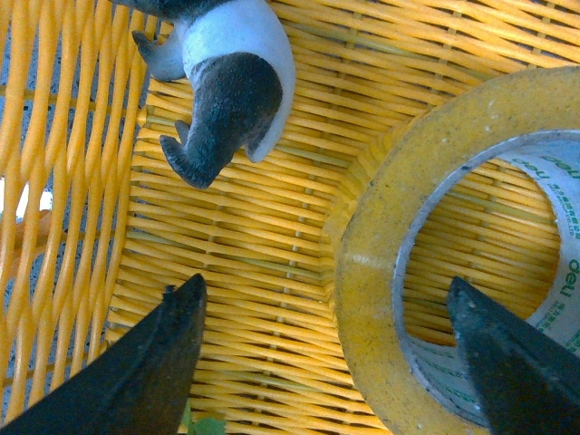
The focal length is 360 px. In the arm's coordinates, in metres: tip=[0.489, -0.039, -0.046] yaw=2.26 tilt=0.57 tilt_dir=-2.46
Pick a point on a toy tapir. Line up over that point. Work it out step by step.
Toy tapir: pixel (227, 82)
Where the gripper would land: (326, 288)
Error right in the image ≈ -0.028 m
Error up in the image ≈ 0.054 m
Image right, in the arm's axes = (cos(yaw), sin(yaw)) = (cos(2.26), sin(2.26)) = (-0.636, 0.772)
Image up, in the arm's axes = (-sin(yaw), cos(yaw)) = (-0.772, -0.636)
Move = error right * image right + error up * image up = -0.028 * (-0.636, 0.772) + 0.054 * (-0.772, -0.636) = (-0.024, -0.056) m
New position = tip + move = (0.489, -0.039) + (-0.024, -0.056) = (0.465, -0.095) m
Distance to move = sqrt((-0.024)^2 + (-0.056)^2) = 0.061 m
Already lined up (within 0.02 m)? 0.061 >= 0.02, so no
